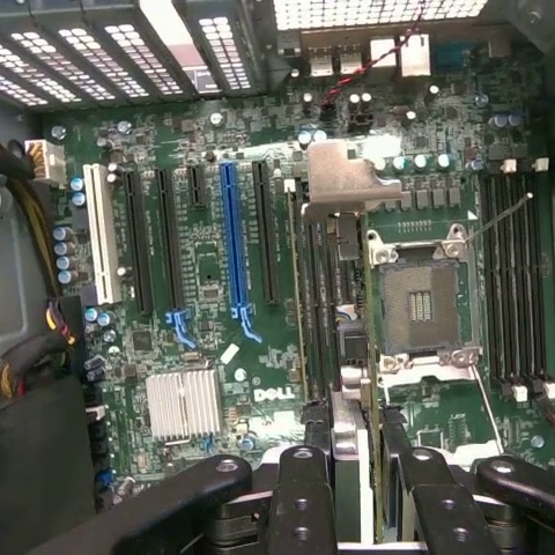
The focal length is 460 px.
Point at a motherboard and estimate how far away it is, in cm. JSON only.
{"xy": [237, 306], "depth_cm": 28.5}
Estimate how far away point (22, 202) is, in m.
0.265
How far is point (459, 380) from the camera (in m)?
0.302
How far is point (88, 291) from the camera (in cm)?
29.0
